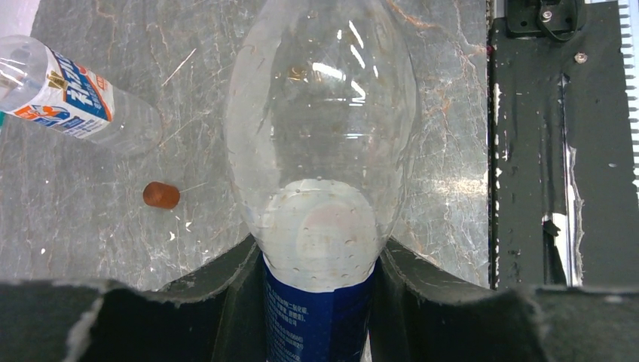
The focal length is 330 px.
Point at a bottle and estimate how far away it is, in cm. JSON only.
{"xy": [56, 94], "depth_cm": 29.7}
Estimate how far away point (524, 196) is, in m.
0.306
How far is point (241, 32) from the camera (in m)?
0.431
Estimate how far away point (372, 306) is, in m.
0.102
